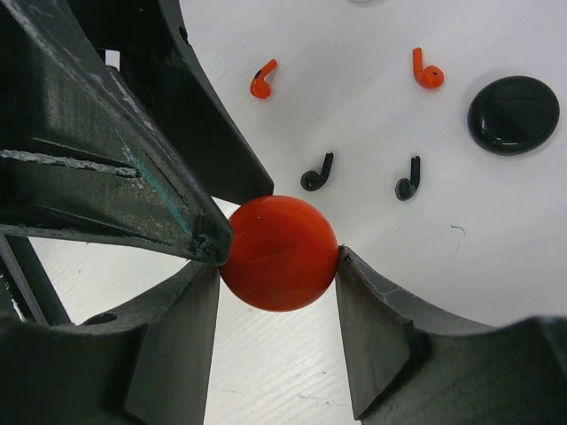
Camera-to-point at column 199, row 129 range in meters? Round it.

0.14 m

Using depth, how far is the point at column 412, row 100 from the point at column 226, row 308 in meters? Round it.

0.21 m

Estimate the camera's range to the point at column 36, row 25. (in meters) Round it.

0.08 m

what is distance of the point at column 226, row 308 to the camera
(in meters) Round it.

0.27 m

Estimate the distance from the camera to the point at column 214, row 378. (in meters) Round it.

0.27 m

I wonder if the point at column 408, row 337 is further away from the camera than the point at column 412, row 100. Yes or no?

no

Along the viewing direction, how far away is the point at column 414, row 275 in meters? Round it.

0.23 m

How far apart are the point at column 408, row 337 and the point at column 414, row 275 in real space, point to point in meters? Round it.

0.18 m

